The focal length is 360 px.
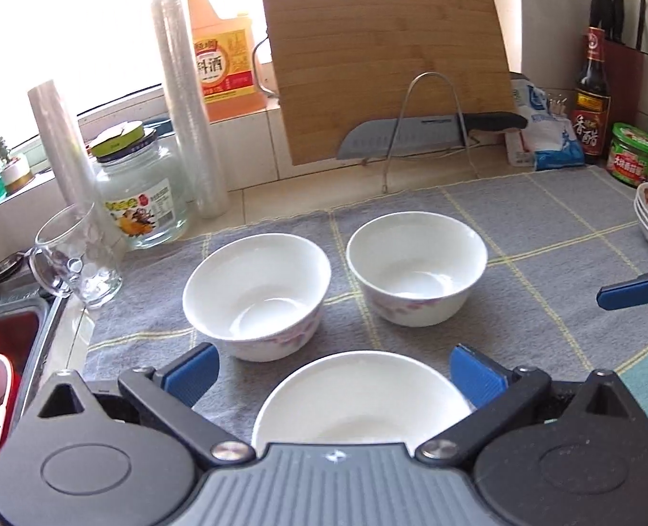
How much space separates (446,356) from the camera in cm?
24.4

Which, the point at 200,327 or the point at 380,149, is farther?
the point at 380,149

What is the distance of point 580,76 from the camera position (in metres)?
0.412

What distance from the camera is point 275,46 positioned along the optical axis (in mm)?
358

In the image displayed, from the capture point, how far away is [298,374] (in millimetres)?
185

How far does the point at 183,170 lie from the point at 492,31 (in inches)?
18.94

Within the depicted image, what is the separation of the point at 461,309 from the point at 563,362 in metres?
0.097

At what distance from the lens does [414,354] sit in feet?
0.821

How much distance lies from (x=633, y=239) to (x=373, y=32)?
41.3cm

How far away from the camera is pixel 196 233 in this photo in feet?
1.393

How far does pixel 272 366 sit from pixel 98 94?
56.2cm

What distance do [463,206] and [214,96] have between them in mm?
348

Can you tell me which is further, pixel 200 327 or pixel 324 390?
pixel 200 327

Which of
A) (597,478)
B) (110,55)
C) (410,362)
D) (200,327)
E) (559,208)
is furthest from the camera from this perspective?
(110,55)

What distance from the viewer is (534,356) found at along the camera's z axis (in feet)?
0.751

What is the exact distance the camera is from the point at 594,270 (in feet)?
0.937

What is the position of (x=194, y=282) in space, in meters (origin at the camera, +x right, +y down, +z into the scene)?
(-0.100, 0.015, 0.264)

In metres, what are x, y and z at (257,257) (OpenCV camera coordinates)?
(-0.056, -0.005, 0.295)

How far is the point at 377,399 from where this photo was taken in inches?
7.59

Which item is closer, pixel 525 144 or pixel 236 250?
pixel 236 250

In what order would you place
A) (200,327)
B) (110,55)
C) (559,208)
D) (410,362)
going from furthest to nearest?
(110,55) → (559,208) → (200,327) → (410,362)

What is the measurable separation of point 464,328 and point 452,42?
1.268 feet

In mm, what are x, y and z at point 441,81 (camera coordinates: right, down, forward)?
(154, -240, 411)
